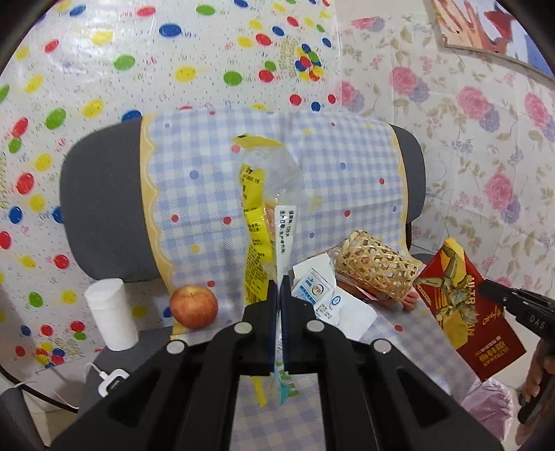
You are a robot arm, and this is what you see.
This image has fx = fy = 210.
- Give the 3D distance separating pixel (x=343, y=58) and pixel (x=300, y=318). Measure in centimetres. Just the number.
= 93.8
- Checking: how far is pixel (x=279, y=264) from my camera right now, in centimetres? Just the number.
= 11.6
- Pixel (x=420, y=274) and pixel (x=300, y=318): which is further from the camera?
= pixel (x=420, y=274)
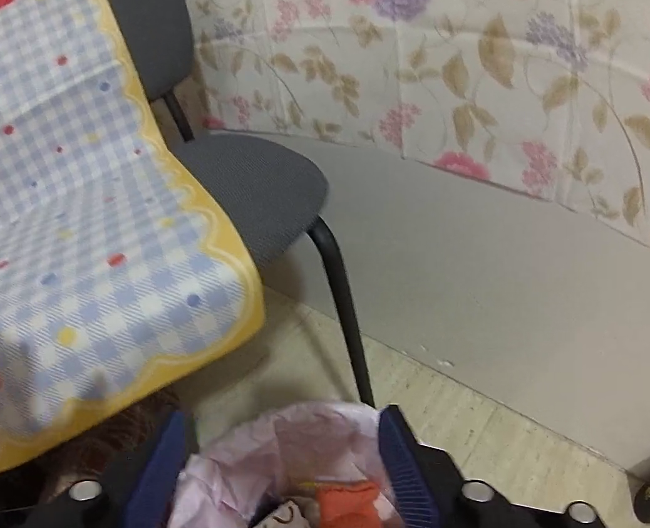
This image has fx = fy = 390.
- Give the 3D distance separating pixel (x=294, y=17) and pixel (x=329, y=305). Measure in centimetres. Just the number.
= 58.4
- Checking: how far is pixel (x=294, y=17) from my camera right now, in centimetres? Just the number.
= 48.4
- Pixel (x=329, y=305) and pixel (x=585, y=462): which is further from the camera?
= pixel (x=329, y=305)
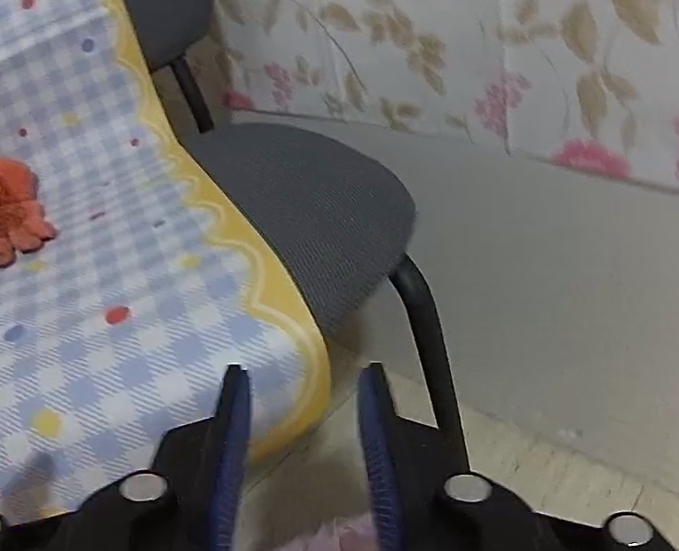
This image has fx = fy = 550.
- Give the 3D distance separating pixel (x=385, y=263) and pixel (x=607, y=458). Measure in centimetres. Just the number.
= 52.7
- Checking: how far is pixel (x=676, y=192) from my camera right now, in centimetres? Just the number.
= 41.5
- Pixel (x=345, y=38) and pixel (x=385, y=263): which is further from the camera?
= pixel (x=345, y=38)
